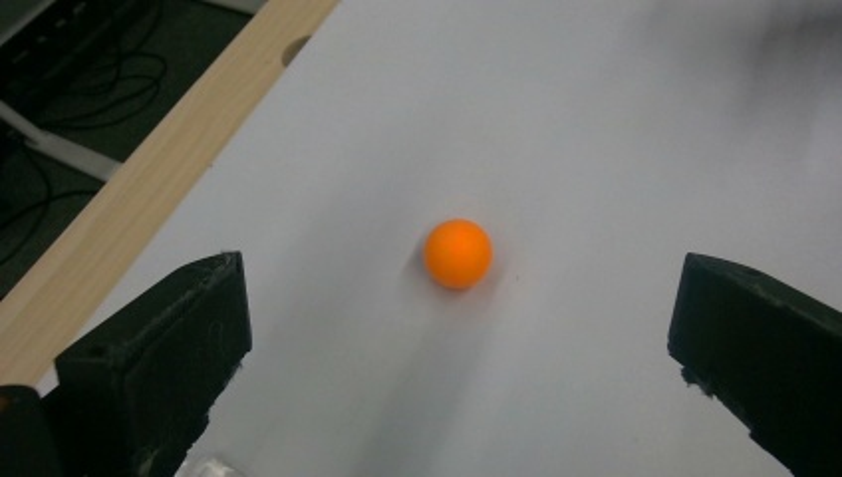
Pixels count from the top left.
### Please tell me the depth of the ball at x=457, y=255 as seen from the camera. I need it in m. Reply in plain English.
Maybe 0.244 meters.

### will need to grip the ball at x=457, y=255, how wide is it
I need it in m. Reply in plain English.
About 0.041 meters, judging by the image.

